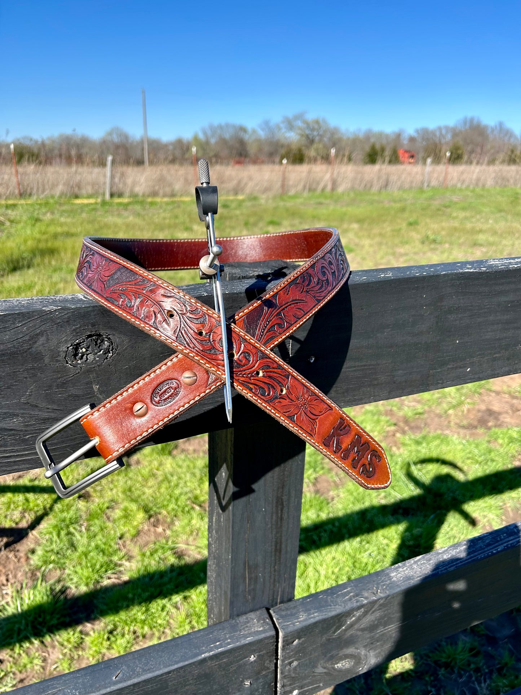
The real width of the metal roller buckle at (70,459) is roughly 2.1 in.
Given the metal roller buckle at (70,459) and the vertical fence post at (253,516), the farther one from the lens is the vertical fence post.
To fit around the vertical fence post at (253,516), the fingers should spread 3.5 in.
